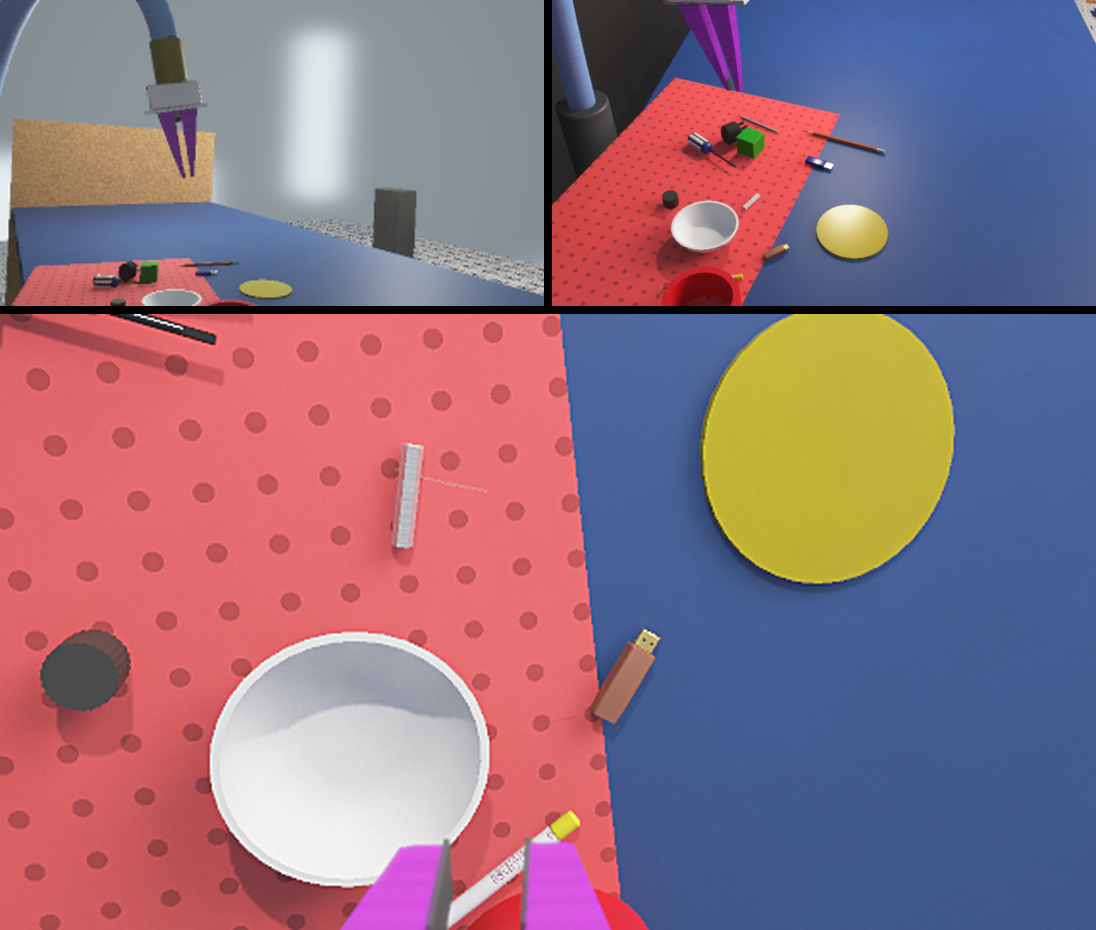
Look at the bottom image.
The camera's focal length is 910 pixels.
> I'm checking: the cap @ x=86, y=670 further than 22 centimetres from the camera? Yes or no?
yes
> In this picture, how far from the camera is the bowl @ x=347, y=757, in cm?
33.7
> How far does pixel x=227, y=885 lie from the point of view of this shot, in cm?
34.4
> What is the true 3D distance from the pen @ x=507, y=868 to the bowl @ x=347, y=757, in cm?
7.8
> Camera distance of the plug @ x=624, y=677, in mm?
346
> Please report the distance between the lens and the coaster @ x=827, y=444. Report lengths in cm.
34.4
